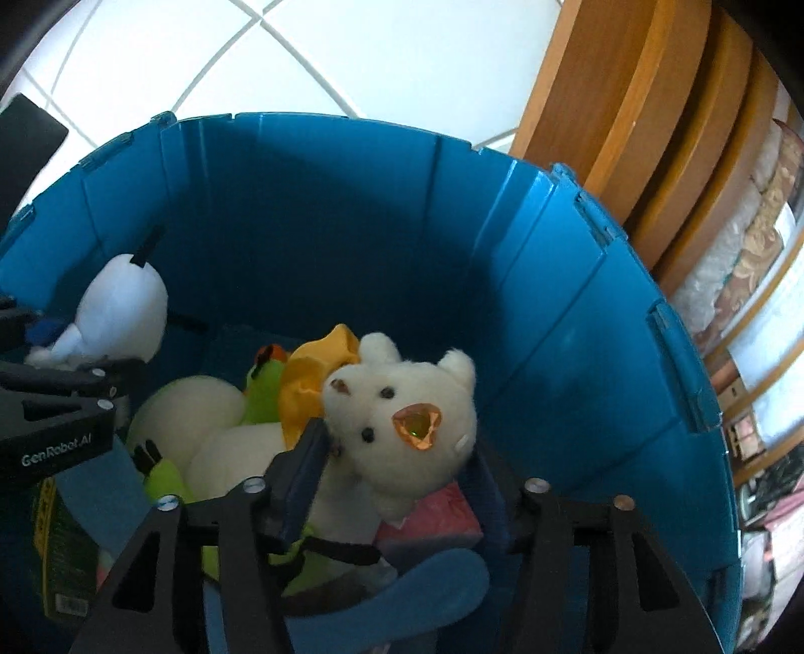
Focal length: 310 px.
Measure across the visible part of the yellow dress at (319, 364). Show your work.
Physical span ~ 6.1 cm
Edge pixels: (280, 424), (346, 326)
Apparent span = sqrt((346 - 280)**2 + (424 - 326)**2) = 118 px
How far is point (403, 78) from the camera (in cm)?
34.1
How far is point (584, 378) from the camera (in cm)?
14.0
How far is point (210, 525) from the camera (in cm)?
6.0
